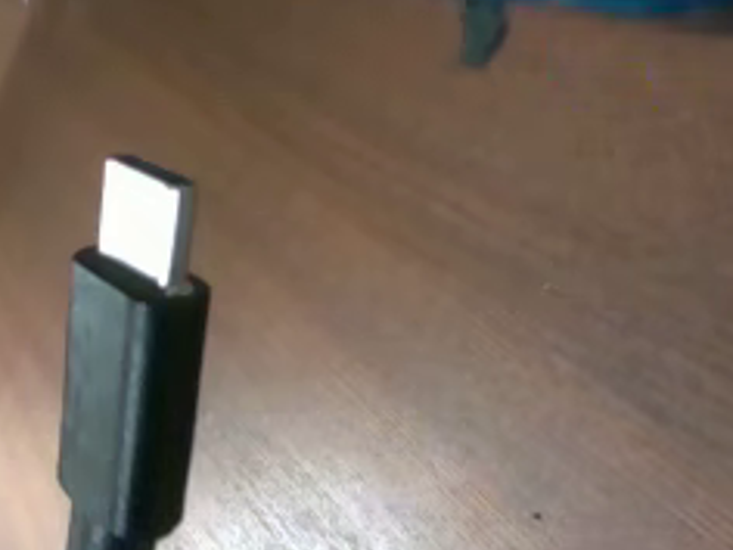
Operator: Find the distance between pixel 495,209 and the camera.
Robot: Maybe 40cm.
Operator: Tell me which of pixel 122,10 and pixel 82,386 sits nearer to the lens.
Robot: Pixel 82,386 is in front.
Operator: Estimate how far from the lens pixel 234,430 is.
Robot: 48cm from the camera.
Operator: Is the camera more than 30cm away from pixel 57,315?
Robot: yes
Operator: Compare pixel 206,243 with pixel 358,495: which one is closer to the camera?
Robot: It's pixel 358,495.
